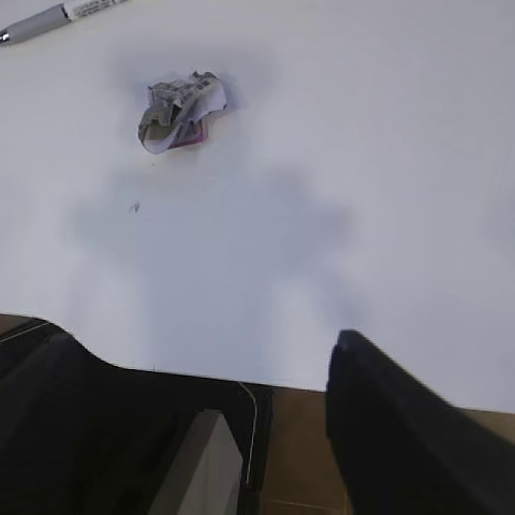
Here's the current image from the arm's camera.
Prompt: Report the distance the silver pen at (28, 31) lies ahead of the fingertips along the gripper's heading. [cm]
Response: Something like 26.0 cm.

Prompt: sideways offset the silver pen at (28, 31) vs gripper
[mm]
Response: Roughly 103 mm left for the silver pen at (28, 31).

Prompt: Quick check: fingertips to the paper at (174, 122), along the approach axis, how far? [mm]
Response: The paper at (174, 122) is 199 mm ahead.

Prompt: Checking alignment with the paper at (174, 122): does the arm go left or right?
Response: For the paper at (174, 122), it's left.

